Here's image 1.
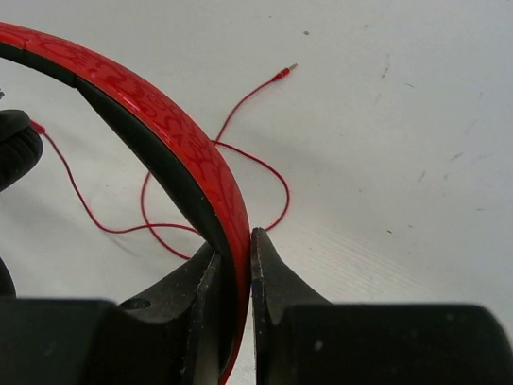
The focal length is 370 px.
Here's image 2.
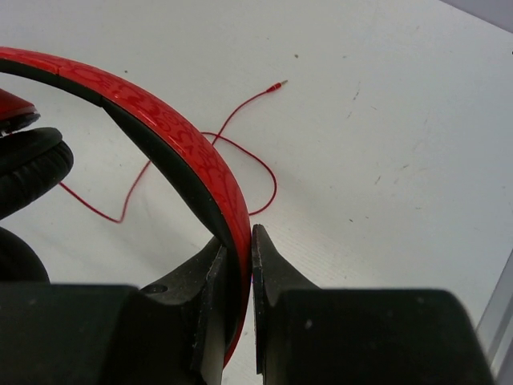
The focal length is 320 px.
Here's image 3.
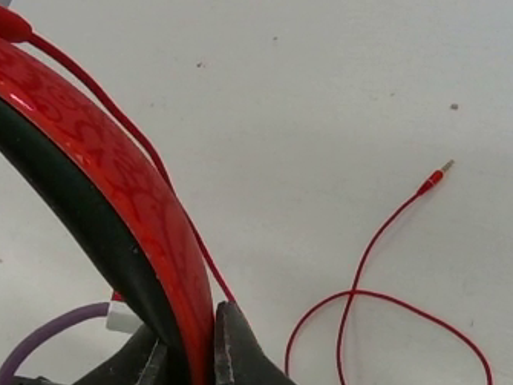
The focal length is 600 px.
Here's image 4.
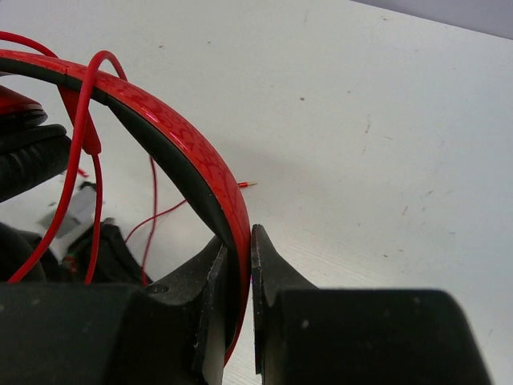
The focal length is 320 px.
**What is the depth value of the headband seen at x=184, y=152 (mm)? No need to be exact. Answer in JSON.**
{"value_mm": 106}

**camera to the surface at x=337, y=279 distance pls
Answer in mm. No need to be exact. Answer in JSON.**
{"value_mm": 410}

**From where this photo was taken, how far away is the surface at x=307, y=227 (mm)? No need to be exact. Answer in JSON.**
{"value_mm": 436}

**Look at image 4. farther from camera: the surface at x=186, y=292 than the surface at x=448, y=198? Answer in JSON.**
{"value": false}

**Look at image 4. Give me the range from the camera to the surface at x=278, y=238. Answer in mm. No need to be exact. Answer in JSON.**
{"value_mm": 436}

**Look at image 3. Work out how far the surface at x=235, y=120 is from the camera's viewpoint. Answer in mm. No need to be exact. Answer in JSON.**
{"value_mm": 617}

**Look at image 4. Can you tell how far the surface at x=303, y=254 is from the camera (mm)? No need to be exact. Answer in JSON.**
{"value_mm": 425}

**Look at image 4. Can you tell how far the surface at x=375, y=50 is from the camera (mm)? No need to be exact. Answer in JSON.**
{"value_mm": 510}

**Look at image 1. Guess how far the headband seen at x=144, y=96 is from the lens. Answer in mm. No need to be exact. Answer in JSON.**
{"value_mm": 108}

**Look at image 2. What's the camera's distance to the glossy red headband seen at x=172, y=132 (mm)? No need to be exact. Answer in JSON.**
{"value_mm": 104}

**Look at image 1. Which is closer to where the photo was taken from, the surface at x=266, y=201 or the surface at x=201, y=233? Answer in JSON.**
{"value": "surface at x=201, y=233"}

